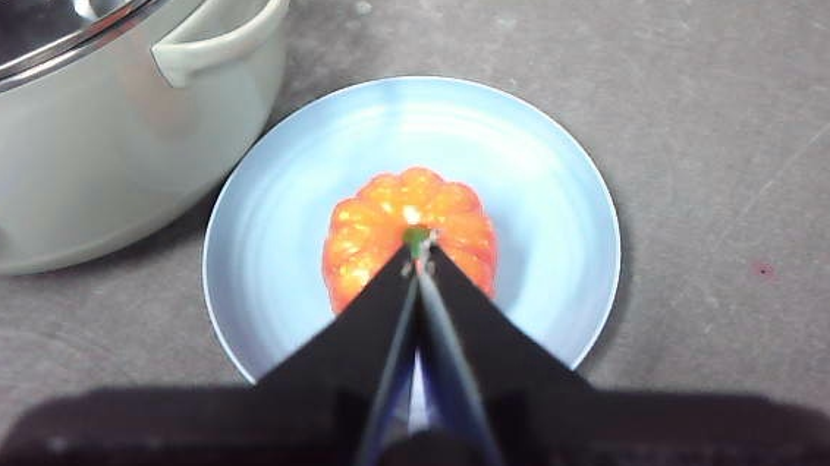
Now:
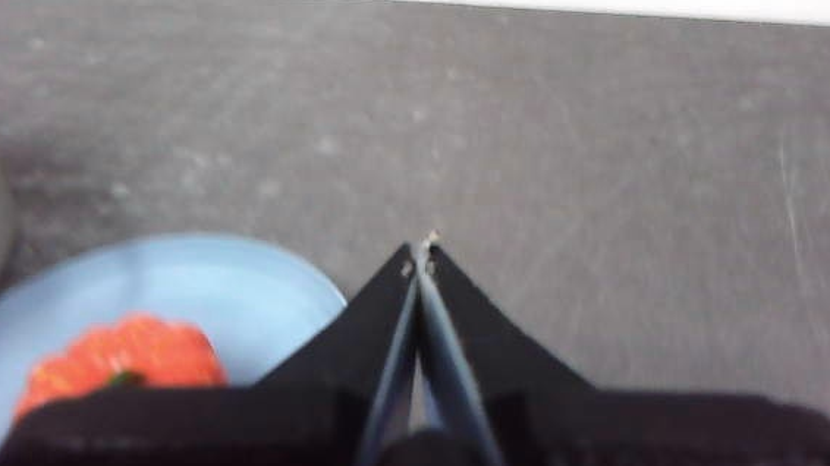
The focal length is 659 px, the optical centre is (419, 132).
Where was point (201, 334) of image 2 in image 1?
[472, 193]
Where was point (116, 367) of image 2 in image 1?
[408, 218]
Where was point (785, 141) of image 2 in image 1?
out of view
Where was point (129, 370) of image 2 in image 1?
[419, 223]
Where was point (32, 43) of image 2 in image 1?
out of view
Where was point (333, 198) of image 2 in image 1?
[573, 41]
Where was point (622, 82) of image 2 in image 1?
out of view
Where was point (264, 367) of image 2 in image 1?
[512, 215]
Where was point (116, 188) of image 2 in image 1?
[360, 4]
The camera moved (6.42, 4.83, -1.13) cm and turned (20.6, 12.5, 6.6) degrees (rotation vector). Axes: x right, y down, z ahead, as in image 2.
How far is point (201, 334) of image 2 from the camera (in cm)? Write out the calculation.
In image 1: (472, 193)
Lens distortion: small
With the camera's turn undone = (472, 193) rotated by (-20.6, -12.5, -6.6) degrees = (347, 455)
Disparity in x = 347 - 201 = 146 px
Pixels from centre = 347 - 419 = -72 px
Depth = (focal length * move right - pixels from centre * move ahead) / disparity = (659 * 6.42 - (-72) * (-1.13)) / 146 = (4230.78 - 81.36) / 146 = 4149.42 / 146 = 28.4 cm
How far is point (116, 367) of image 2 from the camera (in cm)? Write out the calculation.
In image 1: (408, 218)
Lens distortion: small
With the camera's turn undone = (408, 218) rotated by (-20.6, -12.5, -6.6) degrees = (276, 500)
Disparity in x = 276 - 116 = 160 px
Pixels from centre = 276 - 419 = -143 px
Depth = (focal length * move right - pixels from centre * move ahead) / disparity = (659 * 6.42 - (-143) * (-1.13)) / 160 = (4230.78 - 161.59) / 160 = 4069.19 / 160 = 25.4 cm
